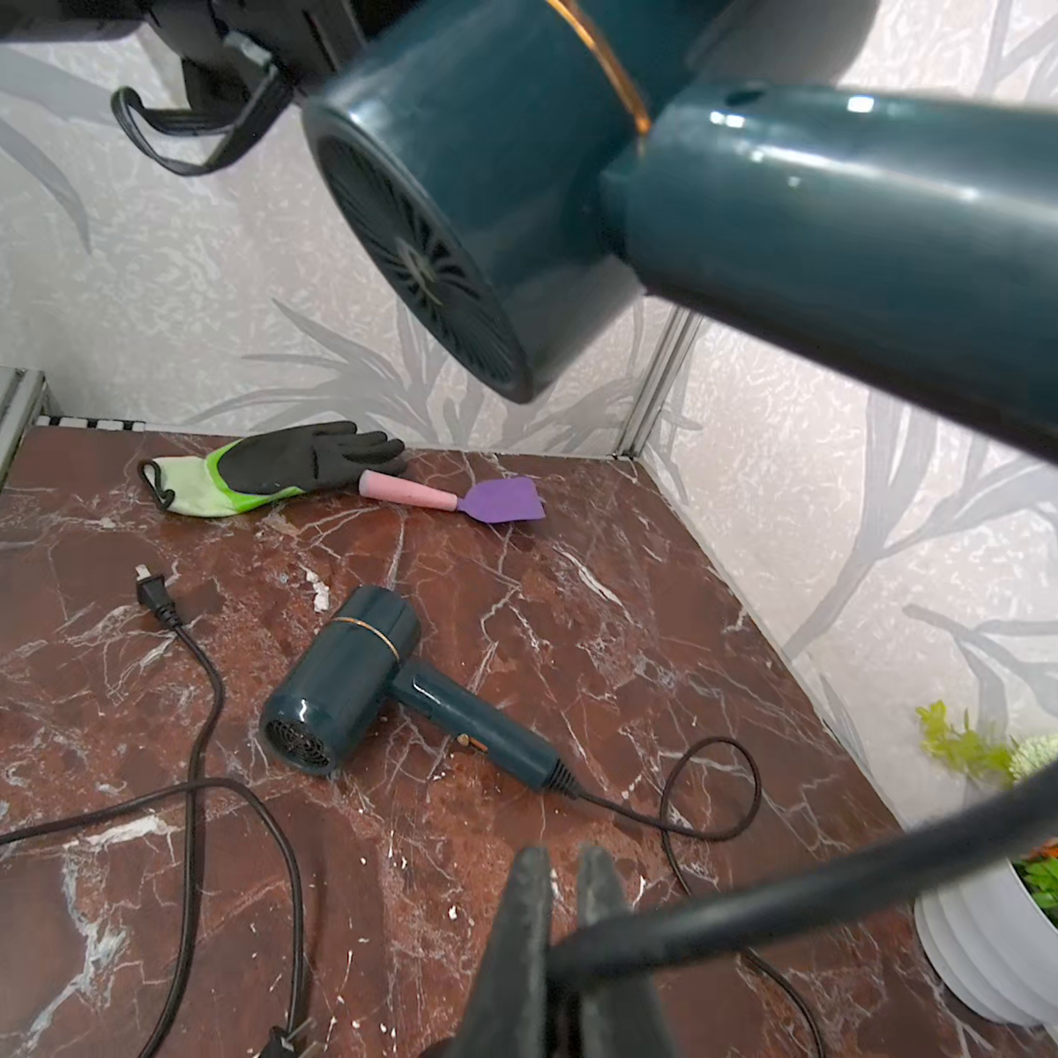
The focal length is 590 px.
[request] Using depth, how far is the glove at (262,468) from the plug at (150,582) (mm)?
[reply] 165
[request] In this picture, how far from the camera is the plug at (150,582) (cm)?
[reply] 44.5
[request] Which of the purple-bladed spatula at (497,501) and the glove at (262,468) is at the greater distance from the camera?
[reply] purple-bladed spatula
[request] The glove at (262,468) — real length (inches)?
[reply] 9.4
